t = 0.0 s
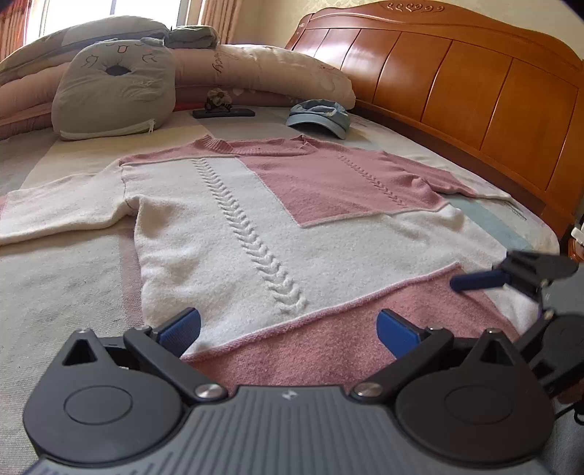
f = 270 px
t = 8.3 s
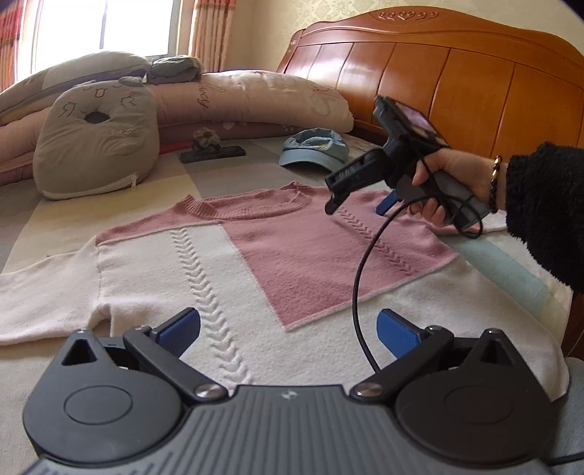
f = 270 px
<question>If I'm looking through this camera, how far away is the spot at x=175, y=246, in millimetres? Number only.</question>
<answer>309</answer>
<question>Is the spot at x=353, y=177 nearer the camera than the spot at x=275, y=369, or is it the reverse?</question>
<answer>spot at x=275, y=369</answer>
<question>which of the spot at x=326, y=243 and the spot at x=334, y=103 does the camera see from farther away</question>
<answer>spot at x=334, y=103</answer>
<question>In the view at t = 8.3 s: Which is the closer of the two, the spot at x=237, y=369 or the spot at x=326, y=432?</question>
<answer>spot at x=326, y=432</answer>
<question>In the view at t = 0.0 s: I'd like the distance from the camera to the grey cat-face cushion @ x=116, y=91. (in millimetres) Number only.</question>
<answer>419</answer>
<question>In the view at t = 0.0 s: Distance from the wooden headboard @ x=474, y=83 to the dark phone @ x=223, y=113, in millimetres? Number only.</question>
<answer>813</answer>
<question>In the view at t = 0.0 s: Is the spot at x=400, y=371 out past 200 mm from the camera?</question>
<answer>No</answer>
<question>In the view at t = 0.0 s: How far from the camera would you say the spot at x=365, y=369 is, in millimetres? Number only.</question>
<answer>148</answer>
